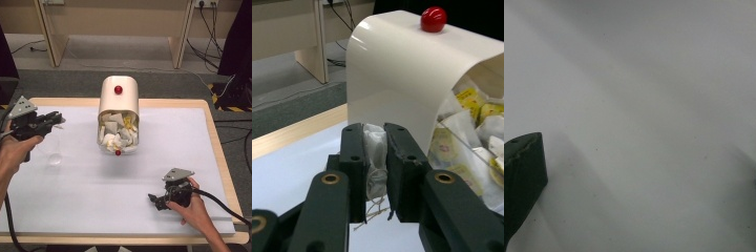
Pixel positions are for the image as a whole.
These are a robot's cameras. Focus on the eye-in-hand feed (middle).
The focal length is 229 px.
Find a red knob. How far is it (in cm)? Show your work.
Position in the image: (434, 18)
Edge pixels: (421, 19), (446, 19)
Apparent span = 446 − 421 = 25 px
Physical span ≈ 2.6 cm
Depth = focal length × physical span / apparent span = 229 × 2.6 / 25 = 23.8 cm
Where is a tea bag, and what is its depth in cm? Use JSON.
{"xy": [374, 157], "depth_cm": 10.1}
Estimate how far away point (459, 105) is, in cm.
25.9
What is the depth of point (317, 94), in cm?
176.3
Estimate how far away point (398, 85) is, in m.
0.232
